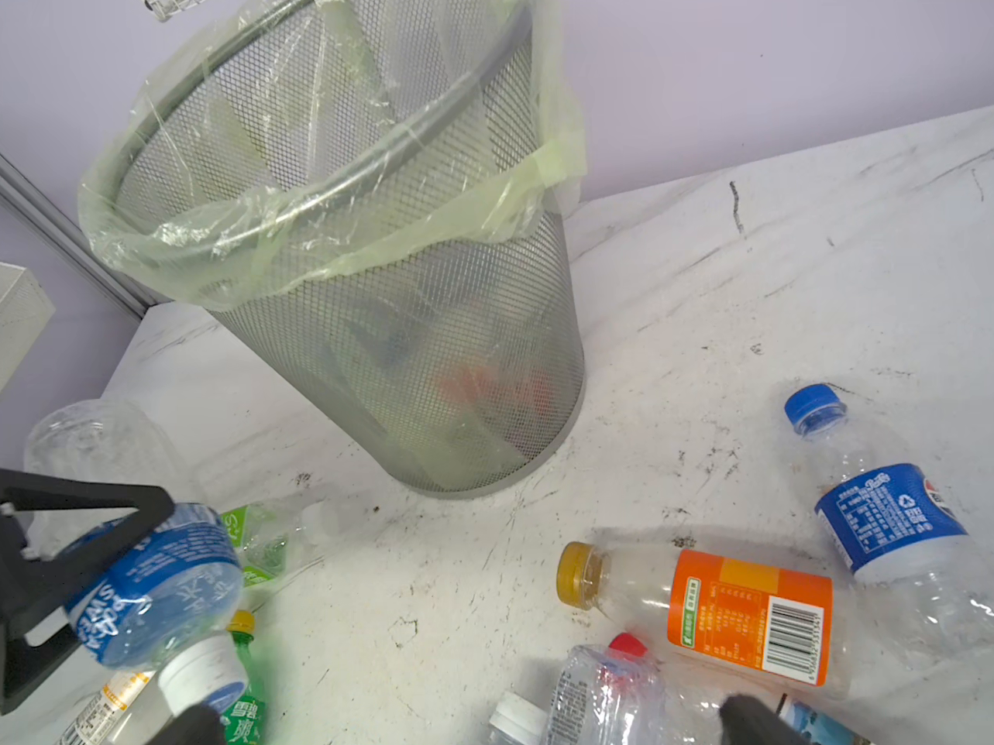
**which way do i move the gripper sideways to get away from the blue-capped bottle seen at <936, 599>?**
Left

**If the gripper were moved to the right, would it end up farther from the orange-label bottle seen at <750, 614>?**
No

